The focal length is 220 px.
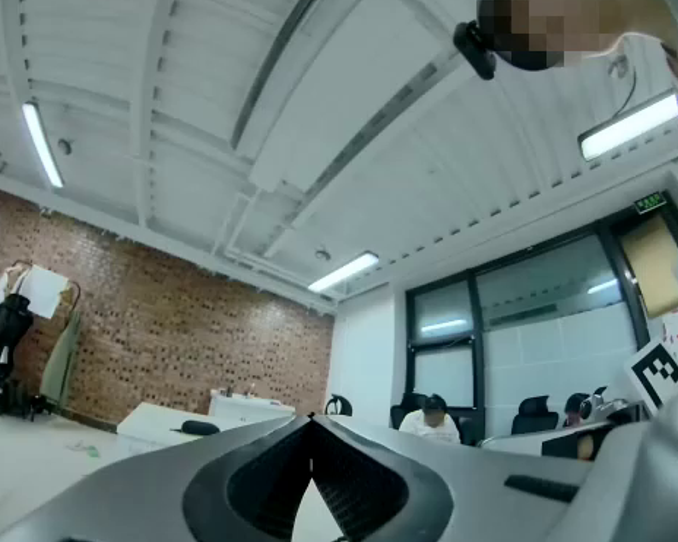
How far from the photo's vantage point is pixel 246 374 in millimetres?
2512

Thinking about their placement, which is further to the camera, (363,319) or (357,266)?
(363,319)

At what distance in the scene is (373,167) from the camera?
6.264 feet

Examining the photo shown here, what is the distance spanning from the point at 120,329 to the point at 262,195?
2.250 meters

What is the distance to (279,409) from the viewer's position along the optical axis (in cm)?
220.1

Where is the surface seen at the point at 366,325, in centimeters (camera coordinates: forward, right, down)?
(313.5, 39.9, 76.9)

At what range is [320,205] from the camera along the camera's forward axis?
83.15 inches

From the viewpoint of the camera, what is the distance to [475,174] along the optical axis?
1.833 metres

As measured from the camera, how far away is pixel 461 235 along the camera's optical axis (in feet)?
8.028

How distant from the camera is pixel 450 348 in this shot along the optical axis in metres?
2.423

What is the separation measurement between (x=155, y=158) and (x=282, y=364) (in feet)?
9.811

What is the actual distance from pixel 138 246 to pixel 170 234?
471 millimetres

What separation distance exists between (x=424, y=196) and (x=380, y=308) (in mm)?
1580

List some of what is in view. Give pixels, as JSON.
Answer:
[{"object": "little green sign", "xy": [649, 202]}]

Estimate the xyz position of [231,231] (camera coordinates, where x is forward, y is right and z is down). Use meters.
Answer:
(2.721, -1.390, -0.555)

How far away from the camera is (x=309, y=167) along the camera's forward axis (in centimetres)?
163.6

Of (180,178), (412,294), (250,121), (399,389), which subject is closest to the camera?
(250,121)

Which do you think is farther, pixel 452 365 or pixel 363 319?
pixel 363 319
